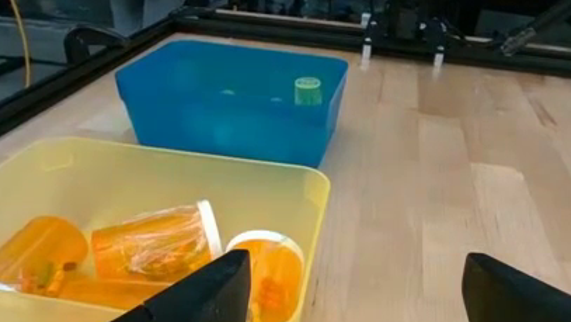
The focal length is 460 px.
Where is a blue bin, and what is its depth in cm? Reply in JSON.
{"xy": [256, 118], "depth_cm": 37.2}
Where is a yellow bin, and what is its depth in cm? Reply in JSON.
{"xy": [91, 182], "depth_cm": 30.8}
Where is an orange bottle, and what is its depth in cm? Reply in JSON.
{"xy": [156, 248], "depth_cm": 25.3}
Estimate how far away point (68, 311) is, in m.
0.191
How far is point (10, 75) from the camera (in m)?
3.015
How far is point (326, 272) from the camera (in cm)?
30.1
